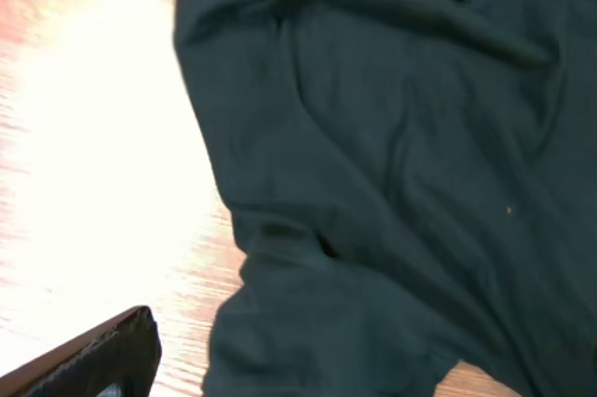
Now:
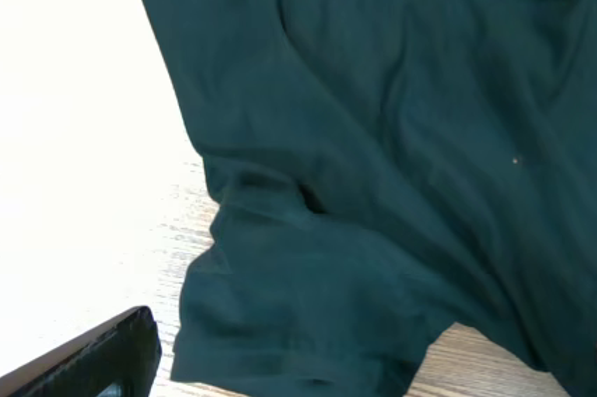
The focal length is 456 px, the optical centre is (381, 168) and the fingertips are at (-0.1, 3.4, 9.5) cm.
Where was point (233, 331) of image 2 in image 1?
[255, 369]
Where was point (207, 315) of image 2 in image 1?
[233, 354]
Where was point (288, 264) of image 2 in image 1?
[307, 305]
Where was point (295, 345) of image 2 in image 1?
[312, 383]
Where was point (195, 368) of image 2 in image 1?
out of view
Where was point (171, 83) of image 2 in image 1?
[205, 149]
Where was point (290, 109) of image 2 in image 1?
[307, 168]
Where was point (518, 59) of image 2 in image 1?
[504, 121]
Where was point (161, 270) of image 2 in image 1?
[192, 314]
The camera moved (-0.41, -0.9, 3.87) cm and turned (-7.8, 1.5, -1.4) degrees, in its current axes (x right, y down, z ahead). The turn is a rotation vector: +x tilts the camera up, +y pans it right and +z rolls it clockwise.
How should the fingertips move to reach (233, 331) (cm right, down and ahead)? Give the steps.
Same point in image 1: (255, 369)
Lens distortion: small
With the camera's turn undone = (255, 369) rotated by (7.8, -1.5, 1.4) degrees = (244, 297)
Disparity in y = 297 - 331 = -34 px
Pixels from centre = 297 - 168 = 129 px
Depth = (focal length × move down - pixels from centre × move ahead) / disparity = (456 × (-0.9) - 129 × 3.87) / (-34) = (-410.4 - 499.23) / (-34) = -909.63 / (-34) = 26.8 cm
Right of the camera = (x - centre x) × depth / focal length = (233 - 381) × 26.8 / 456 = -8.7 cm
Down from the camera = (y - centre y) × depth / focal length = (331 - 168) × 26.8 / 456 = 9.6 cm
Offset = (right, down, depth) - fingertips = (-8.7, 9.6, 26.8) - (-0.1, 3.4, 9.5) = (-8.6, 6.2, 17.3) cm
Between the fingers? no
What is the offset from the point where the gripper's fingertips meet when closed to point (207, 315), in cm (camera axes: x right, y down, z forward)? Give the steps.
Same point in image 1: (233, 354)
Lens distortion: small
With the camera's turn undone = (233, 354) rotated by (7.8, -1.5, 1.4) degrees = (223, 283)
Disparity in y = 283 - 315 = -32 px
Pixels from centre = 283 - 168 = 115 px
Depth = (focal length × move down - pixels from centre × move ahead) / disparity = (456 × (-0.9) - 115 × 3.87) / (-32) = (-410.4 - 445.05) / (-32) = -855.45 / (-32) = 26.7 cm
Right of the camera = (x - centre x) × depth / focal length = (207 - 381) × 26.7 / 456 = -10.2 cm
Down from the camera = (y - centre y) × depth / focal length = (315 - 168) × 26.7 / 456 = 8.6 cm
Offset = (right, down, depth) - fingertips = (-10.2, 8.6, 26.7) - (-0.1, 3.4, 9.5) = (-10.1, 5.2, 17.2) cm
Between the fingers? no
